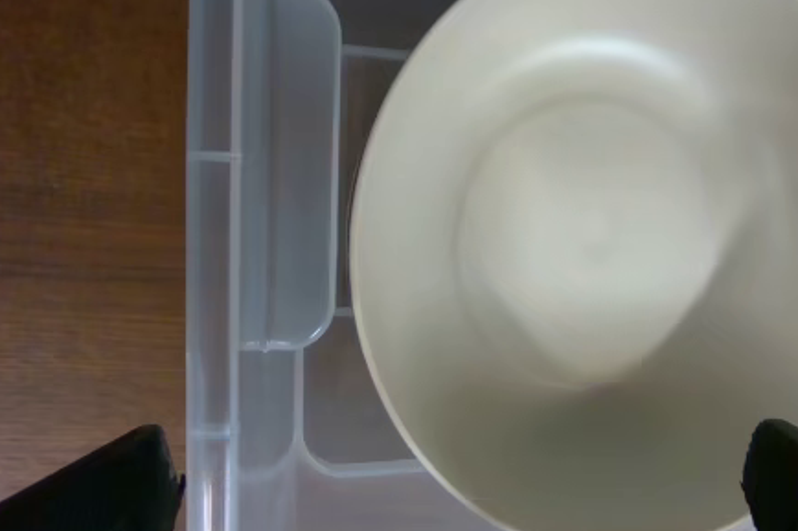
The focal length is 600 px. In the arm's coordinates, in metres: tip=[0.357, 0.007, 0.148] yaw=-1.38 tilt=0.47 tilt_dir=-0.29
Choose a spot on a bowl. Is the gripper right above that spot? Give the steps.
Bowl: at (622, 243)
Going straight down, the gripper lands at: (394, 337)
Gap right in the picture ~ 0.097 m
Gap up in the picture ~ 0.028 m
Picture right, in the arm's axes = (cos(yaw), sin(yaw)) = (cos(-1.38), sin(-1.38)) = (0.190, -0.982)
Picture up, in the arm's axes = (-sin(yaw), cos(yaw)) = (0.982, 0.190)
Move = gap right * picture right + gap up * picture up = 0.097 * (0.190, -0.982) + 0.028 * (0.982, 0.190) = (0.046, -0.090) m
New position = tip + move = (0.357, 0.007) + (0.046, -0.090) = (0.403, -0.083) m
Distance to move = sqrt(0.046**2 + (-0.090)**2) = 0.101 m
Lined up (within 0.02 m)? 0.101 >= 0.02, so no
